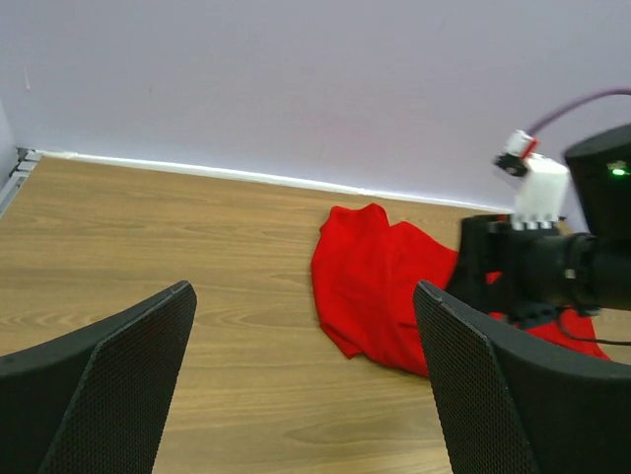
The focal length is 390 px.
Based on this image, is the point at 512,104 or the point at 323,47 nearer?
the point at 323,47

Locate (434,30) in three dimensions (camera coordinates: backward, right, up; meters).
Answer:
(-0.616, 0.187, 0.340)

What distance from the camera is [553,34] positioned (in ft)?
2.129

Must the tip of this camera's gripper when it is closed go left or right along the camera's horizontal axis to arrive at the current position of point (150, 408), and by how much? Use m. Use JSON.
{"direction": "left", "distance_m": 0.042}

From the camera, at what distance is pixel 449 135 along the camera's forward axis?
0.756 m

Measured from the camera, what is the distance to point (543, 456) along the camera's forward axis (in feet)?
0.222

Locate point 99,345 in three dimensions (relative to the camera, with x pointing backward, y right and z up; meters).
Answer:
(-0.087, -0.050, -0.023)

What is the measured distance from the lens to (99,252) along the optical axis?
1.663ft

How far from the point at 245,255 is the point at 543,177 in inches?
15.63

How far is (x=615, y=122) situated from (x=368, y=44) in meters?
0.572

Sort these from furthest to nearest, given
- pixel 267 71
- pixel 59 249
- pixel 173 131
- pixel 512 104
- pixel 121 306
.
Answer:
pixel 512 104, pixel 173 131, pixel 267 71, pixel 59 249, pixel 121 306

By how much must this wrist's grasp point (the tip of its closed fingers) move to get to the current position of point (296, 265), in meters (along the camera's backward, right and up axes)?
(-0.436, -0.027, -0.017)

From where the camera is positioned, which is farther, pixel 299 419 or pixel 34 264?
pixel 34 264

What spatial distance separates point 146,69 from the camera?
590mm

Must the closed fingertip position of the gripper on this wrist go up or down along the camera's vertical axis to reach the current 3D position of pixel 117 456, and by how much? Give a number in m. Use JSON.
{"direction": "down", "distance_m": 0.034}

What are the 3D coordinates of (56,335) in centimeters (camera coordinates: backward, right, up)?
(-41.2, -28.2, -10.1)

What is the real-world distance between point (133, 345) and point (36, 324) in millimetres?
410

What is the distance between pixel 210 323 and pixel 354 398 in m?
0.194

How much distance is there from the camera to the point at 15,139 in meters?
0.632

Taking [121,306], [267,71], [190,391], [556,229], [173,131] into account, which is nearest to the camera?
[556,229]

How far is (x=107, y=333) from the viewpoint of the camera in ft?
0.306

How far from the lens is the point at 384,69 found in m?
0.647

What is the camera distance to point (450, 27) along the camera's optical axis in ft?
2.021

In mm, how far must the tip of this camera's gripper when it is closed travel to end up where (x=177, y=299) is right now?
45

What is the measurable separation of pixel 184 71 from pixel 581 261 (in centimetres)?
58.6

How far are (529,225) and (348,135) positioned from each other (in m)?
0.450

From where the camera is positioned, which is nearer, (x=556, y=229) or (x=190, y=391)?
(x=556, y=229)
